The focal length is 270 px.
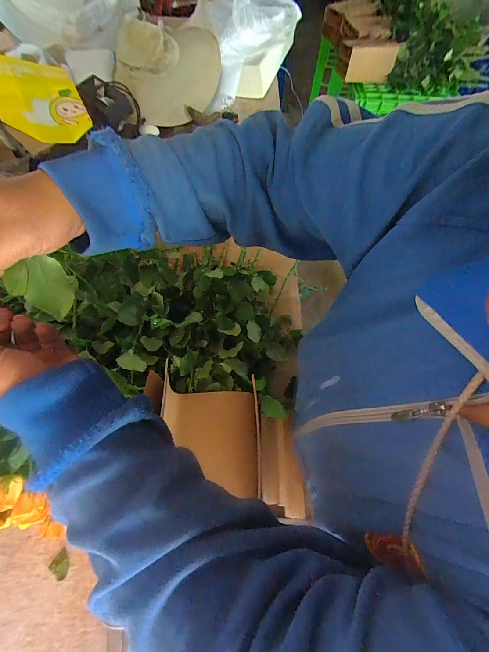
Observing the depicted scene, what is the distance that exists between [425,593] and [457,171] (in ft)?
0.836

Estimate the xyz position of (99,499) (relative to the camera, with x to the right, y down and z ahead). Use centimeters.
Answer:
(-9.4, 11.3, 17.7)

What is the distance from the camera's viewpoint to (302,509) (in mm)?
462

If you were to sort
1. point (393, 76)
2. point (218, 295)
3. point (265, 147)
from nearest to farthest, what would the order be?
point (265, 147) < point (218, 295) < point (393, 76)

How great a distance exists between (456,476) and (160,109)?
1481 millimetres

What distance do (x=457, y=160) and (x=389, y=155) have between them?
54mm

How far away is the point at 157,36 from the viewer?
0.867 meters

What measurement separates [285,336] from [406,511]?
424mm

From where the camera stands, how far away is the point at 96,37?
1315mm

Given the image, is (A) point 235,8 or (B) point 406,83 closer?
(A) point 235,8

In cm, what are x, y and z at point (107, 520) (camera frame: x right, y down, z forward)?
(-8.6, 12.2, 17.1)

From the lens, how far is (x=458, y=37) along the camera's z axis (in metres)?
1.297

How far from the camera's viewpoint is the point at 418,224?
21.1 cm

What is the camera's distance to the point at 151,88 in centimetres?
103.2

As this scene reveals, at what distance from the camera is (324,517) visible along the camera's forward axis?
27.8cm

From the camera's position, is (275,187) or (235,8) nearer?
(275,187)

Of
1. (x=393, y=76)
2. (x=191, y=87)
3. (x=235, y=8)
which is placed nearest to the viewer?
(x=191, y=87)

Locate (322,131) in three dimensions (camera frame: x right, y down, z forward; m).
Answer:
(0.075, -0.188, 0.264)

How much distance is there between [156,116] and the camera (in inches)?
47.07

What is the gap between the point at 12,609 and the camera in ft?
1.417

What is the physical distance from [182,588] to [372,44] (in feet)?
6.713

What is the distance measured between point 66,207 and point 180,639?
283 millimetres

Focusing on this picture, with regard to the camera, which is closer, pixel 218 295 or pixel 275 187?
pixel 275 187
